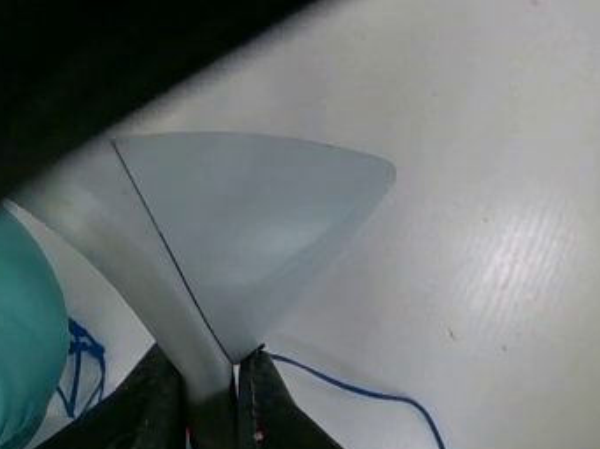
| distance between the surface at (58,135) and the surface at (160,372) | 6.6 centimeters. |
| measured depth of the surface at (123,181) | 10.9 centimeters. |
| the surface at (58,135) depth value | 6.8 centimeters. |
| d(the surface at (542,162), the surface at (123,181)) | 23.3 centimeters. |
